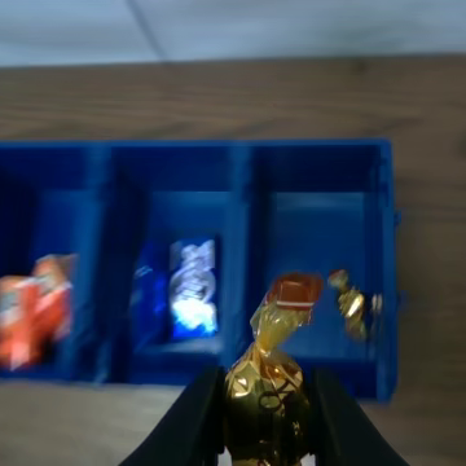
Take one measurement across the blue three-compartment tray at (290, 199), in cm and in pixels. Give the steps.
True size ≈ 17.0 cm
Opposite edges: (161, 143), (161, 382)
Apparent size = 382 − 143 = 239 px
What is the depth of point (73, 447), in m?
0.323
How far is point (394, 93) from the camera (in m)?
0.381
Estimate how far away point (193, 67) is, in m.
0.402
